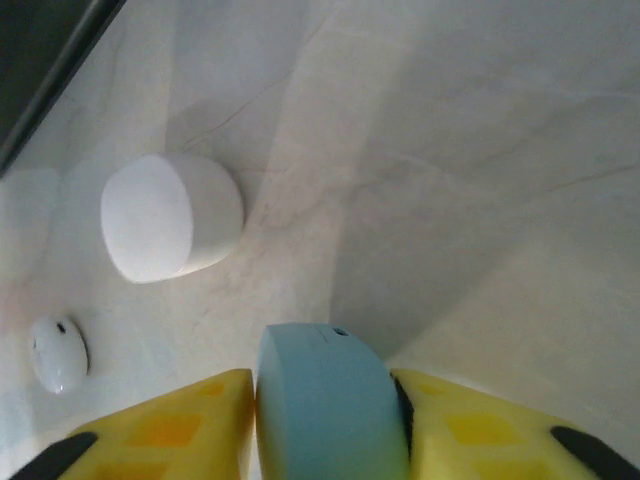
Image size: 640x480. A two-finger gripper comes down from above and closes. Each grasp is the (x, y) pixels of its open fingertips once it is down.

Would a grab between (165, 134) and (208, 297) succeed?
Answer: Yes

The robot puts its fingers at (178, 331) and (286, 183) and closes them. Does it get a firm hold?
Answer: No

